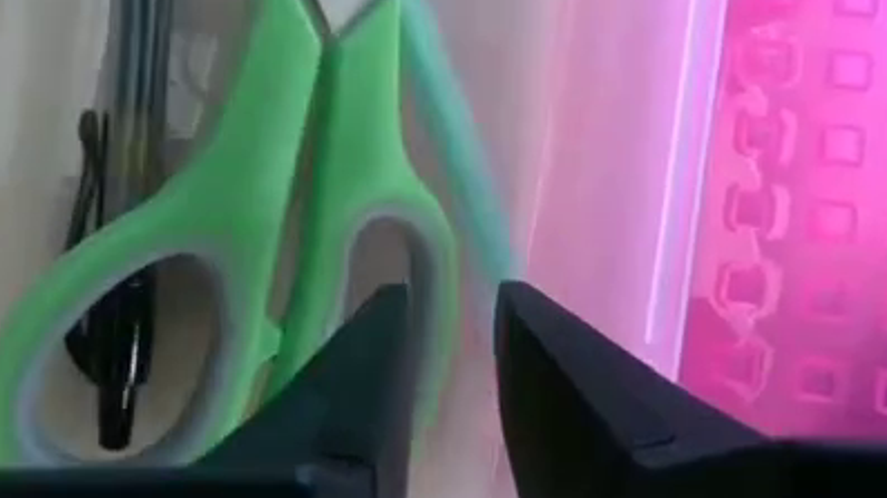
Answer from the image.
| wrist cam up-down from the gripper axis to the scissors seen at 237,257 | Up: 6 millimetres |
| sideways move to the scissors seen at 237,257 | Left: 33 millimetres |
